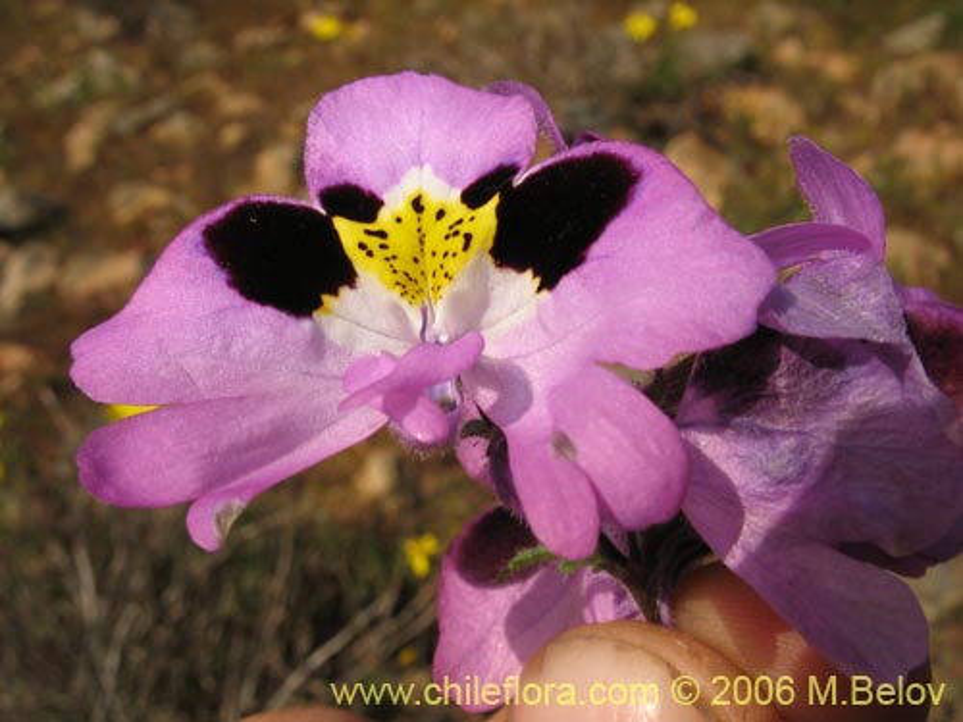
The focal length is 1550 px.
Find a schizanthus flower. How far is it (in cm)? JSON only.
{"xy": [424, 316], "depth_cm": 9.6}
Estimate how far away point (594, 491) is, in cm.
8.4
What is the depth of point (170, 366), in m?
0.09
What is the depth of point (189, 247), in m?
0.10
